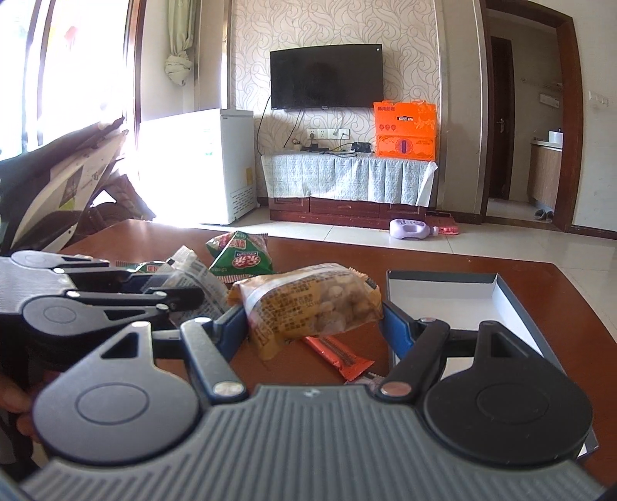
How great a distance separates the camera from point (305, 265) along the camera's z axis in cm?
49.4

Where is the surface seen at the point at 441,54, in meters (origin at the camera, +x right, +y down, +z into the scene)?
(1.005, -1.429, 1.752)

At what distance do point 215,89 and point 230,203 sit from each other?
1.283 meters

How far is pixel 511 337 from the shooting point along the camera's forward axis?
0.070 m

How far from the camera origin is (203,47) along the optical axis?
2315 millimetres

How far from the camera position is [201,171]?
2.026 meters

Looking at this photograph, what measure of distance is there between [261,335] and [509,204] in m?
3.486

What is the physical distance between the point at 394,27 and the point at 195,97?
79.64 inches

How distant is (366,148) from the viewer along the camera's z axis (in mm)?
2184

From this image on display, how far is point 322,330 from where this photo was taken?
0.113 meters

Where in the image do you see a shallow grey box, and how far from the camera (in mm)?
(513, 304), 286 mm

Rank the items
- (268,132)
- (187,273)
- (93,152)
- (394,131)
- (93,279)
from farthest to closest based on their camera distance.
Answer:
(268,132) → (394,131) → (93,152) → (187,273) → (93,279)

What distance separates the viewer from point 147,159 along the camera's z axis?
7.071 ft

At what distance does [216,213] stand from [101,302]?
2098 millimetres

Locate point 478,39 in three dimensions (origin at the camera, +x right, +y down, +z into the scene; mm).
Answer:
(1317, -1570, 1587)

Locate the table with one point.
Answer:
(443, 265)

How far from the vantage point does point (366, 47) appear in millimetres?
1870

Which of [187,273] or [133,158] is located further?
[133,158]

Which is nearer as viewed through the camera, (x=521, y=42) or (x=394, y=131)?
(x=394, y=131)
